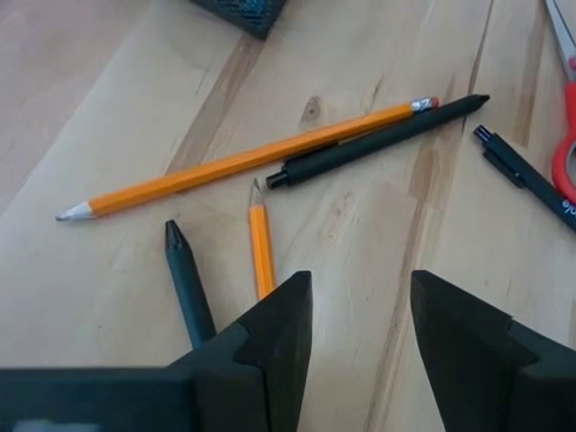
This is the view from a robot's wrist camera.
> Range to pixel <120, 171>? Round it.
The distance from the camera to pixel <120, 171> is 17 cm.
> Estimate the distance from the camera to pixel <502, 275>. Round it.
The scene depth at pixel <502, 275> is 19 cm.
> Which would the camera see as farther away: pixel <186, 378> or pixel <505, 118>?
Checking pixel <186, 378> against pixel <505, 118>, the farther from the camera turns out to be pixel <505, 118>.
> How far away does pixel <169, 208> sit from the point where this was shot? Round it.
The scene depth at pixel <169, 208> is 17 cm.
> Compute the depth of pixel <130, 352> in camera coordinates. Round it.
The camera is separated from pixel <130, 352> by 15 cm.
